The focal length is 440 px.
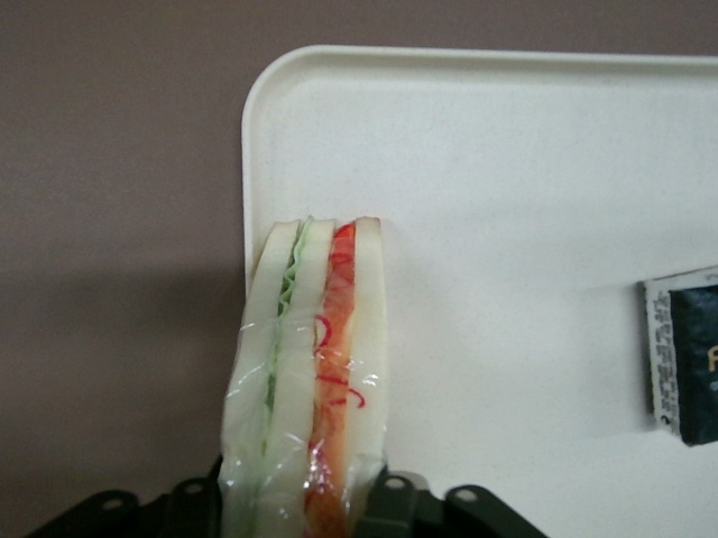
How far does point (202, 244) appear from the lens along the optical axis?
0.651 feet

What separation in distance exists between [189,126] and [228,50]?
1.47 inches

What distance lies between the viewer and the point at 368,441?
0.397ft

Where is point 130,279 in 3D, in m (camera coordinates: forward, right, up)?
(0.198, -0.106, -0.002)

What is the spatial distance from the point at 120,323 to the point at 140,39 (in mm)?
126

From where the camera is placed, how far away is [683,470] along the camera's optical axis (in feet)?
0.725

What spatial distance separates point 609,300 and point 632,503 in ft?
0.349

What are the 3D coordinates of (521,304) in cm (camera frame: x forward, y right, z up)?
(20.8, 7.6, -1.4)

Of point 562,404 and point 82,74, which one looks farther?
point 562,404

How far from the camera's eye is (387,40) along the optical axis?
0.195 meters

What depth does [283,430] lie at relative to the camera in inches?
4.68

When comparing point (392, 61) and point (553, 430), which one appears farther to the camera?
point (553, 430)

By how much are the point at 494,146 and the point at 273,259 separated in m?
0.114

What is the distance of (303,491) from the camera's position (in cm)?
11.1

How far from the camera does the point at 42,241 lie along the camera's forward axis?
0.194m

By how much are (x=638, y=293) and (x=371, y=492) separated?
174 millimetres

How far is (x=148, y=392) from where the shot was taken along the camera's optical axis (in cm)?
20.3

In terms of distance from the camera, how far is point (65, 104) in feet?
0.620

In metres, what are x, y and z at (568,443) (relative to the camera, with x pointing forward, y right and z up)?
(0.216, 0.103, -0.084)

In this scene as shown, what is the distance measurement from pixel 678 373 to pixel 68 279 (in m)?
0.277
